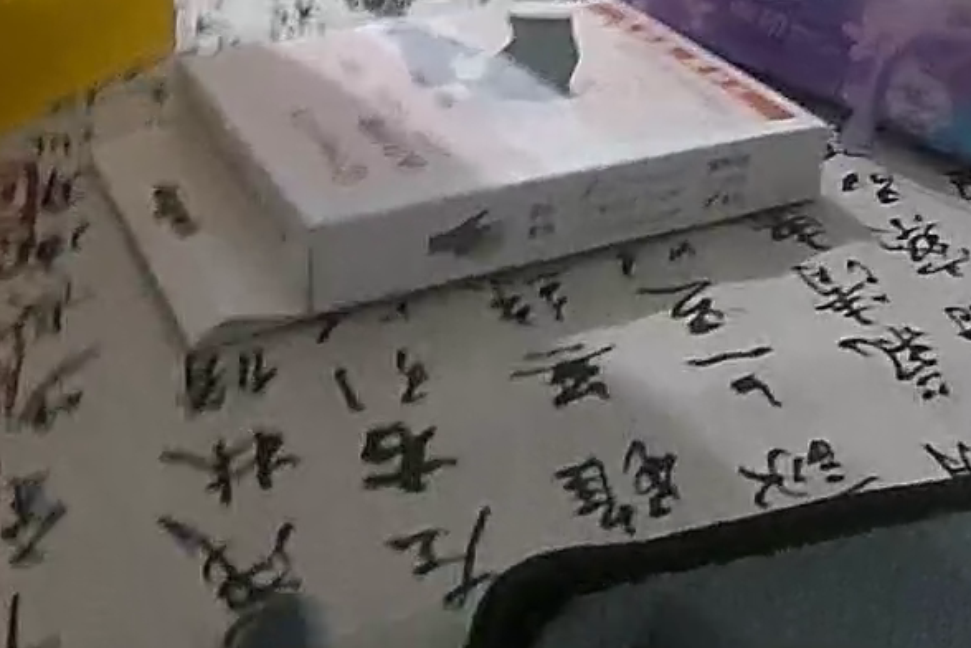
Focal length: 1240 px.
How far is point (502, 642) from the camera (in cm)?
16.0
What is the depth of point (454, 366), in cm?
23.1
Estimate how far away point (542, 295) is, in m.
0.252
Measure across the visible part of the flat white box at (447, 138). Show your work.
Actual size ≈ 15.2 cm
Edge pixels: (119, 219), (735, 69)
Size in the image = √((735 - 119)² + (219 - 69)²) = 634 px
